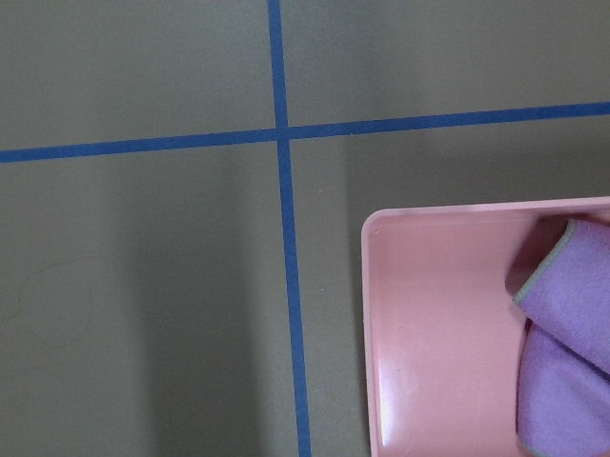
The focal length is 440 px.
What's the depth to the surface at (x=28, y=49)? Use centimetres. 36.6 centimetres
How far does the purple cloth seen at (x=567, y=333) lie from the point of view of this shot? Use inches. 12.4 inches
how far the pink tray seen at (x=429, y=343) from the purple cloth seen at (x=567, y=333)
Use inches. 3.9 inches
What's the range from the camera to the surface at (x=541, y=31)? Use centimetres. 35.3 centimetres
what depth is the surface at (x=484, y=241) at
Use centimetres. 35.2 centimetres
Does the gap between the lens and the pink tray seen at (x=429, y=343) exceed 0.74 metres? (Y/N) N
